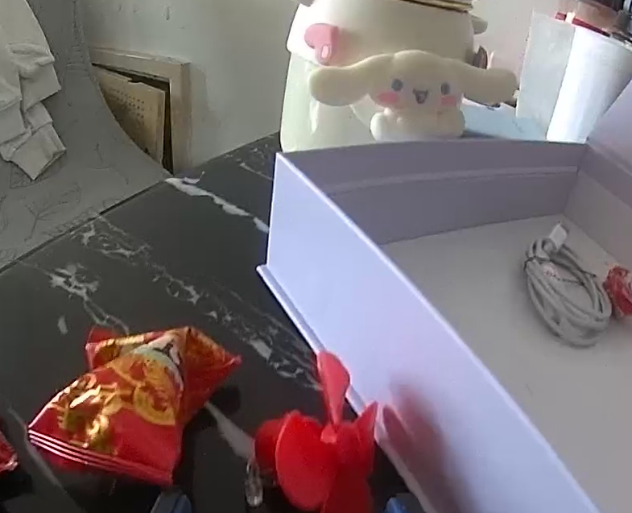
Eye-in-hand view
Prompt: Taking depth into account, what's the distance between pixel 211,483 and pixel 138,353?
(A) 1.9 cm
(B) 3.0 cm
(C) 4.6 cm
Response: (C) 4.6 cm

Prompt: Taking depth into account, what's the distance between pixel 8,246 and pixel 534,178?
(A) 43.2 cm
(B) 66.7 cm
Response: (B) 66.7 cm

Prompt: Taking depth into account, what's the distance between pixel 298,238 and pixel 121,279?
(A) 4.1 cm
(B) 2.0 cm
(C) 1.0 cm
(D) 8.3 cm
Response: (D) 8.3 cm

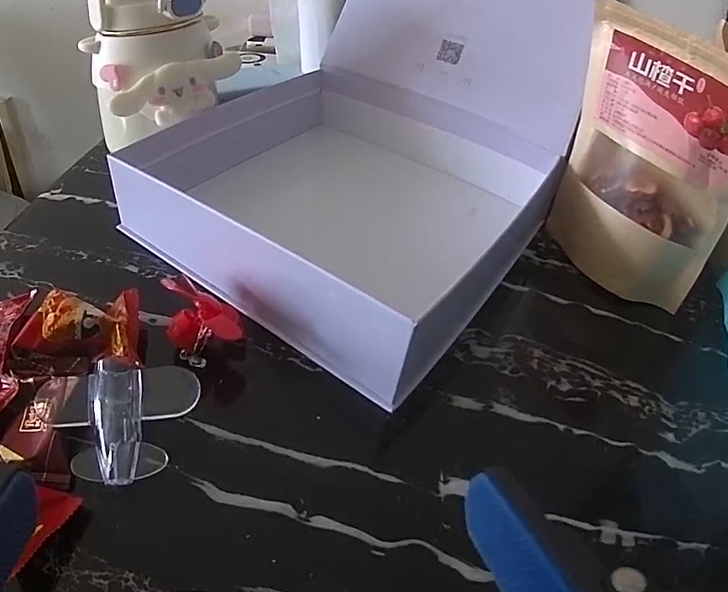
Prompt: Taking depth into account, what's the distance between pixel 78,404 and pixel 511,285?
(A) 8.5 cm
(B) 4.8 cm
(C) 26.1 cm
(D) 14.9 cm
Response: (C) 26.1 cm

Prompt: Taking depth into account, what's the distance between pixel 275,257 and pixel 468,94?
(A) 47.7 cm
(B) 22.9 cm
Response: (B) 22.9 cm

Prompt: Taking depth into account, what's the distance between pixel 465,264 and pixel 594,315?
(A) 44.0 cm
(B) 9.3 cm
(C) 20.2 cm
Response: (B) 9.3 cm

